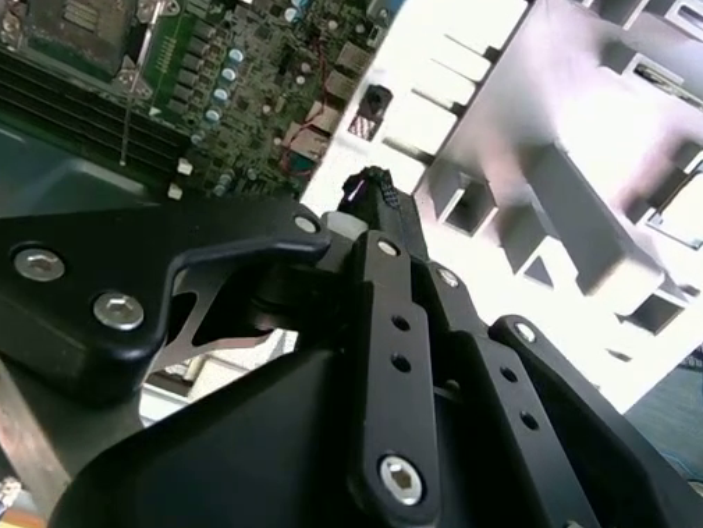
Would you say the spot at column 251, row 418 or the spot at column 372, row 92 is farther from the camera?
spot at column 372, row 92
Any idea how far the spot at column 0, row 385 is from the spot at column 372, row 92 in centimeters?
14.7
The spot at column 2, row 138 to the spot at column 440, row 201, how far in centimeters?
28.7
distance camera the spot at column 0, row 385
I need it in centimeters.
7.4
